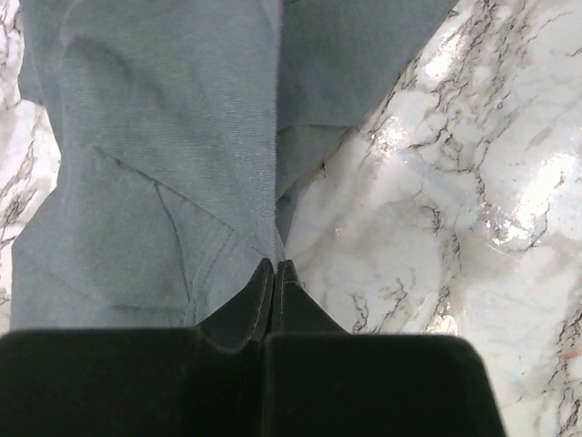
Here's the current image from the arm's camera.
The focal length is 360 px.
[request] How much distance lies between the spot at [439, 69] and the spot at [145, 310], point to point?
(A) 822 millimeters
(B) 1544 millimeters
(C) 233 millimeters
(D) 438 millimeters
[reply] C
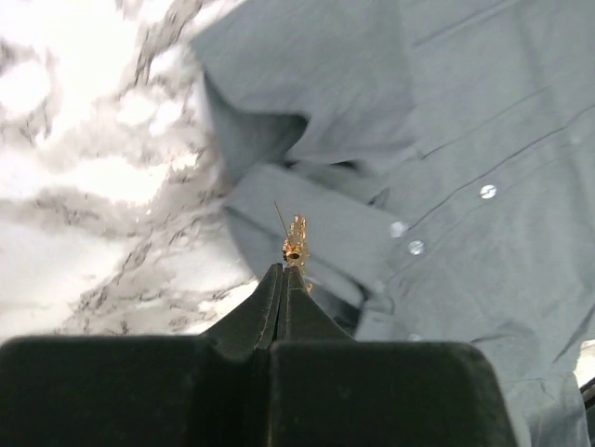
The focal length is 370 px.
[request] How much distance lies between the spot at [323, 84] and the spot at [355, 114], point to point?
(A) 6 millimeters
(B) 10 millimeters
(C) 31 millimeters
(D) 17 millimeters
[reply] C
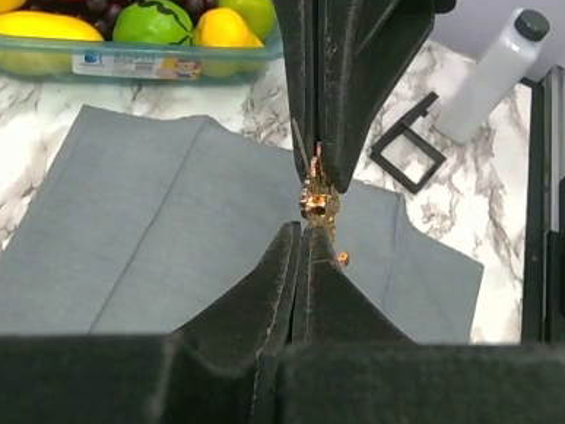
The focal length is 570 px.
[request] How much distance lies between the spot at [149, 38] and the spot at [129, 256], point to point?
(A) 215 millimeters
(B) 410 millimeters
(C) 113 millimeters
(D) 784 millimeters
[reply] A
